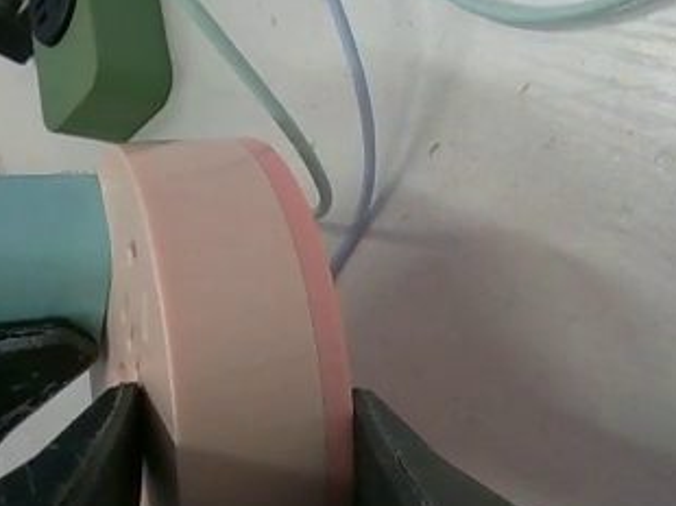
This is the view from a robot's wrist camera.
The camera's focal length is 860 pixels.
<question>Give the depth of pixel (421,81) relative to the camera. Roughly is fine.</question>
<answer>21 centimetres</answer>
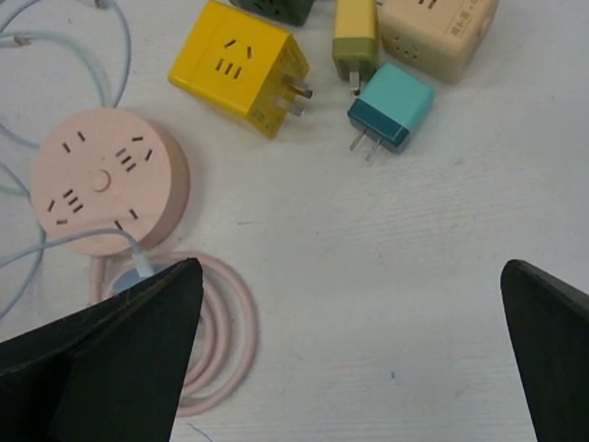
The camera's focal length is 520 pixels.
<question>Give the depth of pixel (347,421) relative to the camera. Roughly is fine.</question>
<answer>34 centimetres</answer>
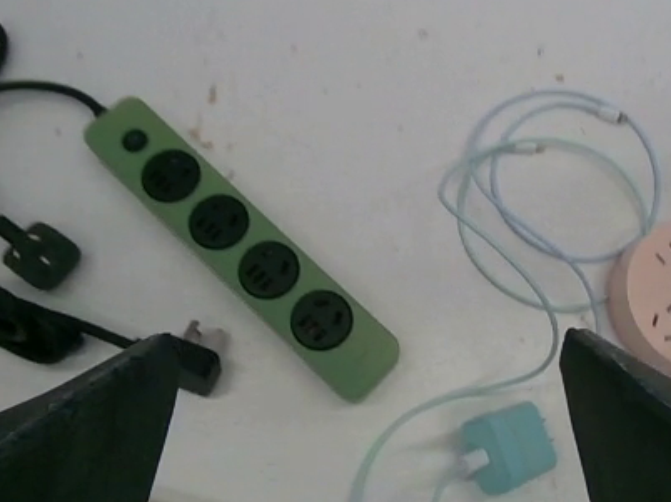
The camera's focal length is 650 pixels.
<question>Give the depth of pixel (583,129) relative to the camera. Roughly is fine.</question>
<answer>45 centimetres</answer>
